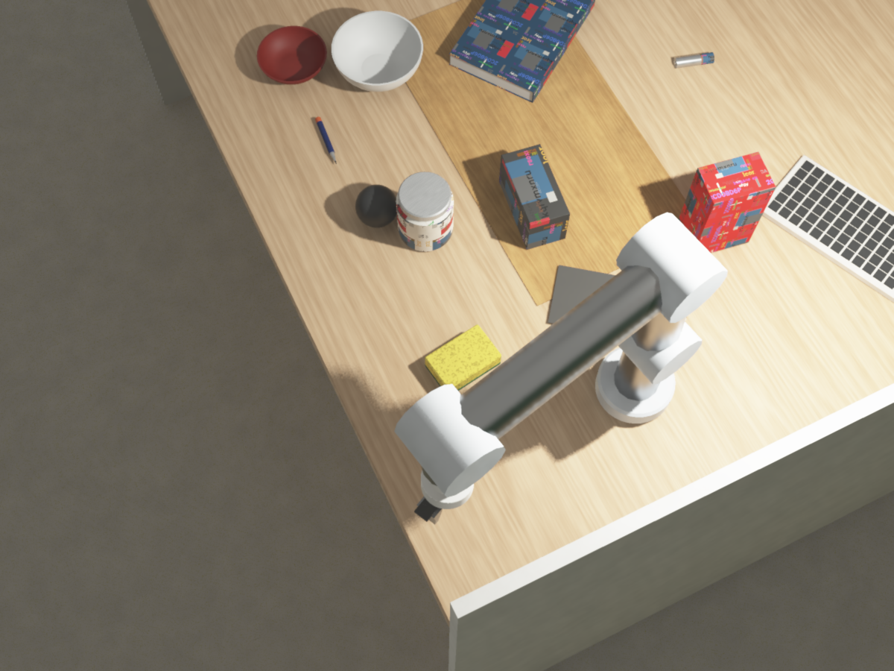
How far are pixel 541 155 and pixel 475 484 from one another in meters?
0.516

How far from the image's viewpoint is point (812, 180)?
1835 millimetres

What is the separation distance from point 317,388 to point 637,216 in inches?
38.08

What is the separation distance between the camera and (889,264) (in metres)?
1.774

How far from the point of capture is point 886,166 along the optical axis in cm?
186.5

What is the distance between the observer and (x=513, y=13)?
1.950 metres

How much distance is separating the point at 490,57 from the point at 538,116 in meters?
0.128

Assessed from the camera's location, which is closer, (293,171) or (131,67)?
(293,171)

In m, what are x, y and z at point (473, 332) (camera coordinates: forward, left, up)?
(1.710, -0.039, 0.005)

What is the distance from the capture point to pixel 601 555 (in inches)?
54.97

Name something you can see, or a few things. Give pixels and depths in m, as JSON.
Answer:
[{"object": "jar", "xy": [425, 211], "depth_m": 1.707}, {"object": "bowl", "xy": [291, 54], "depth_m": 1.948}]

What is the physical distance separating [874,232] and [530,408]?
2.623 ft

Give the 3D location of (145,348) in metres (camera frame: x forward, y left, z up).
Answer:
(2.573, 0.668, -0.029)

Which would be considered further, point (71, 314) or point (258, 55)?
point (71, 314)

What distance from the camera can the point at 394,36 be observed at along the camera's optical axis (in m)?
1.939

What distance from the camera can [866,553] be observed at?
7.838ft

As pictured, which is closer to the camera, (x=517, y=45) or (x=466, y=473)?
(x=466, y=473)

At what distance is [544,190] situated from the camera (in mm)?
1752
